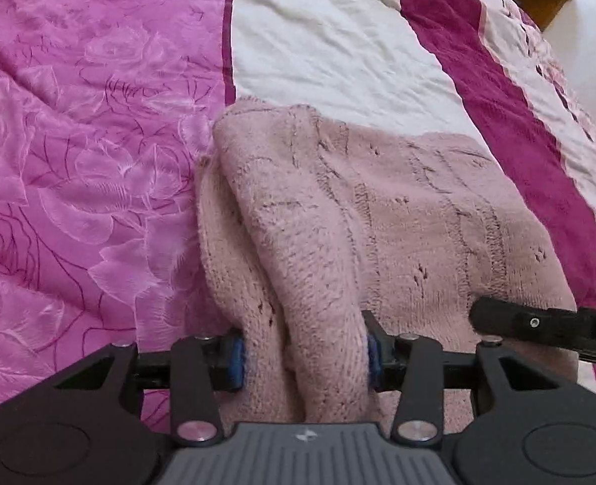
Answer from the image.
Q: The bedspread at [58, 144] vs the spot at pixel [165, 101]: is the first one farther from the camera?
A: no
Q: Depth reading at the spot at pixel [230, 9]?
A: 34.7 cm
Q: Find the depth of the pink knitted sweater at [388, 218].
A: 18.4 cm
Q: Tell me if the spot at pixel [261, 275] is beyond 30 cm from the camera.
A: no
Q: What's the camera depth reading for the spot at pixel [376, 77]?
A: 35.9 cm
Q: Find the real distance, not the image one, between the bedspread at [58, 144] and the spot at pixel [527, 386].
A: 25.5 cm
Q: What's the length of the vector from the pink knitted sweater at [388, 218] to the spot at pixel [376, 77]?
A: 24.0 cm
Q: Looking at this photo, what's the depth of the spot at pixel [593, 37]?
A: 130.5 cm
